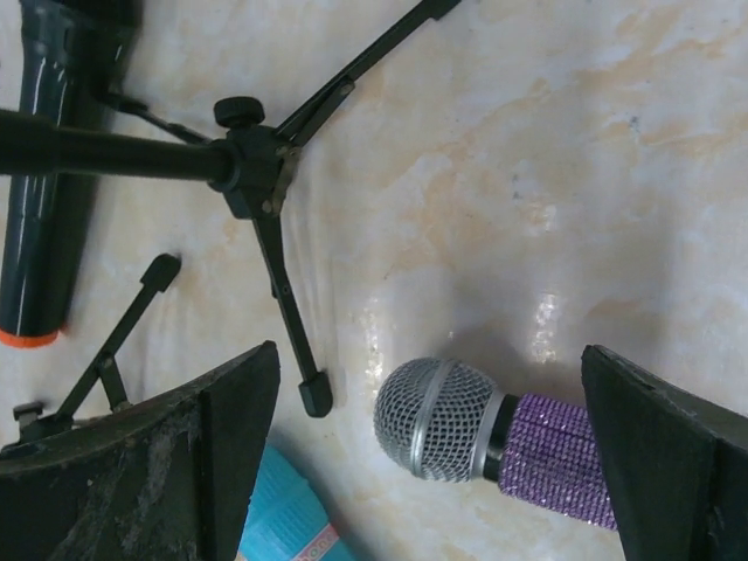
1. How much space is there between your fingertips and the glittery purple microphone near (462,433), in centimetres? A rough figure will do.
It's 6 centimetres.
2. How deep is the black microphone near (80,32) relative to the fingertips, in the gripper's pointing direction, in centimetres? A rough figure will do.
I'd say 18 centimetres.
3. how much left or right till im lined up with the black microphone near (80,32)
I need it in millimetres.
Estimate: 178 millimetres left.
